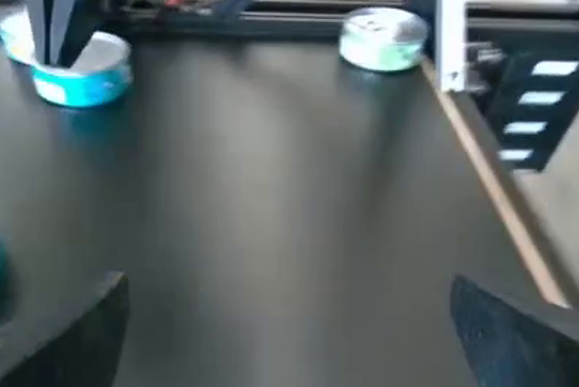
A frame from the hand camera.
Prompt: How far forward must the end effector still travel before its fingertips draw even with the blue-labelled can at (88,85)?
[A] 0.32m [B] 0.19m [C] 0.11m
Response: A

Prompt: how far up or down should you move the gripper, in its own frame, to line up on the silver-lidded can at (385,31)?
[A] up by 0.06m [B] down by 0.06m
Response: A

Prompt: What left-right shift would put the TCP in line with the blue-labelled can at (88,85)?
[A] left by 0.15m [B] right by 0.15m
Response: A

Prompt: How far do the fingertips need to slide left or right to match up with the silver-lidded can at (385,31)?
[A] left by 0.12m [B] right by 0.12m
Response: B

